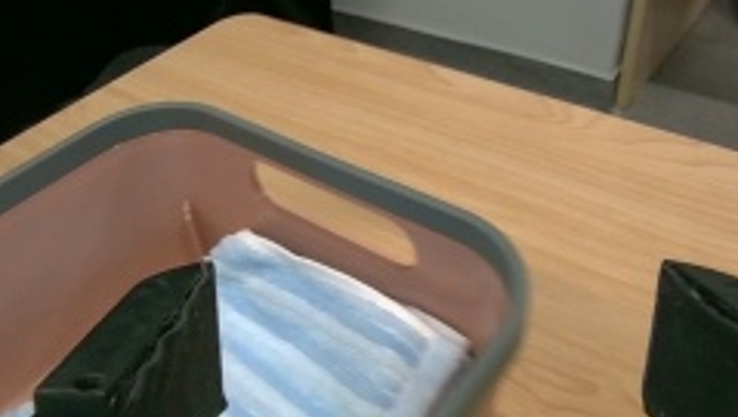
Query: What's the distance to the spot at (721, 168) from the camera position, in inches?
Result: 14.0
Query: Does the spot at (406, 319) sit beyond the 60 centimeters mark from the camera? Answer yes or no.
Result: No.
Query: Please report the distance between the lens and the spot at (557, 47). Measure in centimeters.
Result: 141.7
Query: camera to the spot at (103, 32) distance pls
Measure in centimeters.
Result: 145.4
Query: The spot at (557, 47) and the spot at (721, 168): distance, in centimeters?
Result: 112.4
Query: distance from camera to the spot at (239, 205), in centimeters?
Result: 29.3
